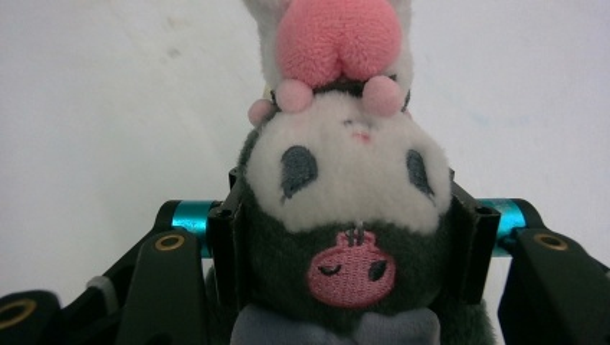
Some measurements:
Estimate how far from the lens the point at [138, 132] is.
Approx. 206 mm.
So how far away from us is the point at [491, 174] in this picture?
Approx. 187 mm.
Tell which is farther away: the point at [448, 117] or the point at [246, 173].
The point at [448, 117].
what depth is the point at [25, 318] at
Approx. 49 mm.
